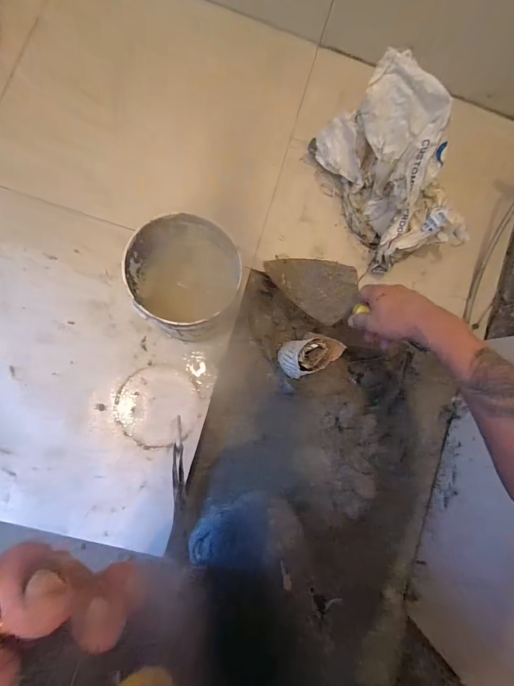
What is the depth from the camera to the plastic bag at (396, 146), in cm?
60.3
